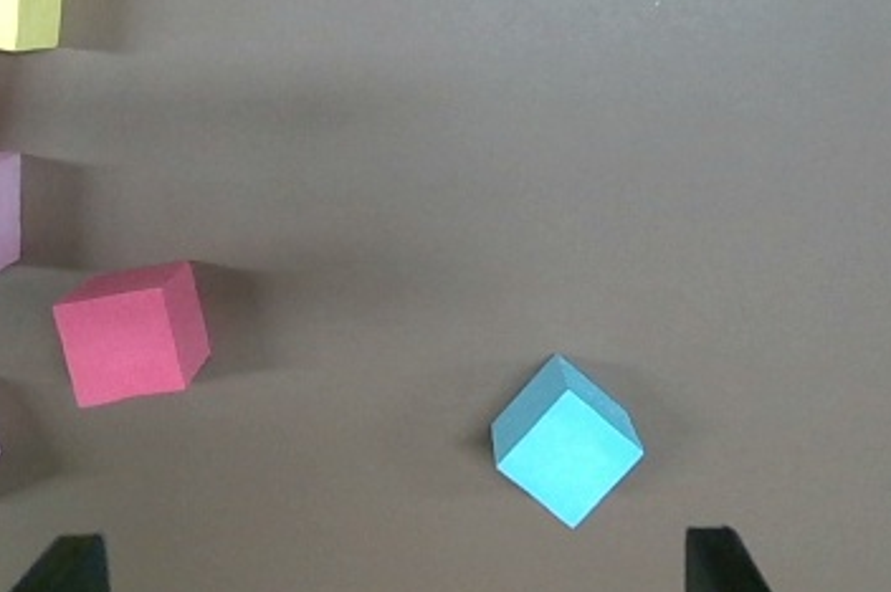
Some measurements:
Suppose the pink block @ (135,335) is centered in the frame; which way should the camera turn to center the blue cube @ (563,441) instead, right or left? right
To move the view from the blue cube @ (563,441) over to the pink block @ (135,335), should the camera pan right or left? left
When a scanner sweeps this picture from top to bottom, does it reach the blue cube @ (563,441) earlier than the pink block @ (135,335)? no
